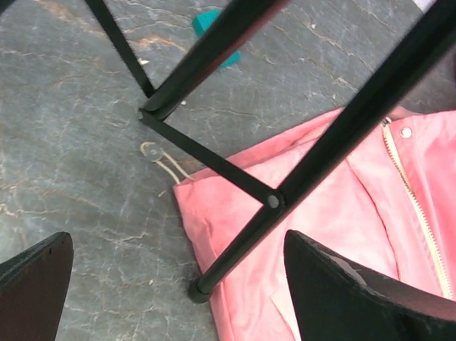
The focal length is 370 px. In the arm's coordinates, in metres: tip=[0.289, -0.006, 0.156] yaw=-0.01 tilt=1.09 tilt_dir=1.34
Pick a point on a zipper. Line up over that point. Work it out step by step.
Zipper: pixel (446, 286)
Going straight down, the gripper lands at: (106, 248)
Gap right in the picture ≈ 0.359 m
Gap up in the picture ≈ -0.043 m
Picture right, in the arm's axes = (cos(yaw), sin(yaw)) = (cos(-0.01), sin(-0.01)) = (1.000, -0.010)
Picture up, in the arm's axes = (-sin(yaw), cos(yaw)) = (0.010, 1.000)
Move = gap right × picture right + gap up × picture up = 0.359 × (1.000, -0.010) + (-0.043) × (0.010, 1.000) = (0.359, -0.047) m
New position = tip + move = (0.289, -0.006) + (0.359, -0.047) = (0.648, -0.053) m
Distance to move = √(0.359² + (-0.047)²) = 0.362 m
Lined up before the move (within 0.02 m)? 0.362 ≥ 0.02, so no
